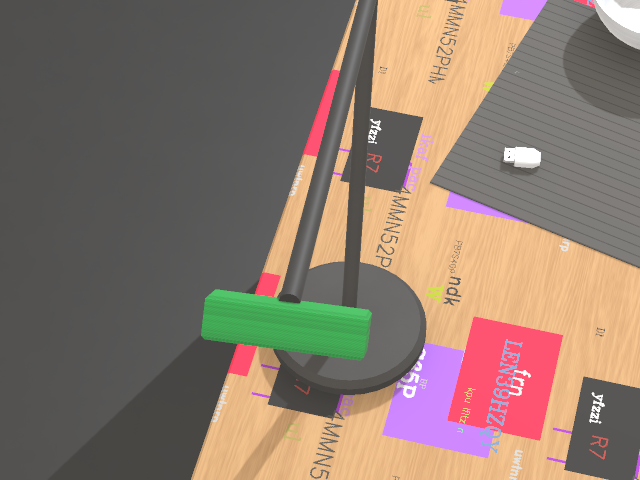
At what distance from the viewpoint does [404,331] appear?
5.017 feet

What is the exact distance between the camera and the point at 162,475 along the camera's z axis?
88.17 inches

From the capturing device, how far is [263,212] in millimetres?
2480

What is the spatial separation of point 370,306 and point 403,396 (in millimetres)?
79

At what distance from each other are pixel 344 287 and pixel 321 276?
0.054m

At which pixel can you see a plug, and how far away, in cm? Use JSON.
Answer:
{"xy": [522, 157], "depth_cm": 165.3}

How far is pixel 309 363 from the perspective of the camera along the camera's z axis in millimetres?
1510

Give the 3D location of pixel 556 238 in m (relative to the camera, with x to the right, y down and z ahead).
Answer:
(0.196, -0.001, 1.611)

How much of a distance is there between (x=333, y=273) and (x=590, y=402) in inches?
9.01

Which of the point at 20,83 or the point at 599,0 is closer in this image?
the point at 599,0

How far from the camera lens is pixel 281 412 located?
4.931 ft

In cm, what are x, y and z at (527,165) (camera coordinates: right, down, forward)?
(17.6, -6.3, 165.1)

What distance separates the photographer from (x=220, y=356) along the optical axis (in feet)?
7.685

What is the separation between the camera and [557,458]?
4.854 ft

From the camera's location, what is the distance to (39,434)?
2.272 meters

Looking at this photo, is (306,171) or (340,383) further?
(306,171)

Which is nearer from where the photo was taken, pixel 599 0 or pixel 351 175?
pixel 351 175

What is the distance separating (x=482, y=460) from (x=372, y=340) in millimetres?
129
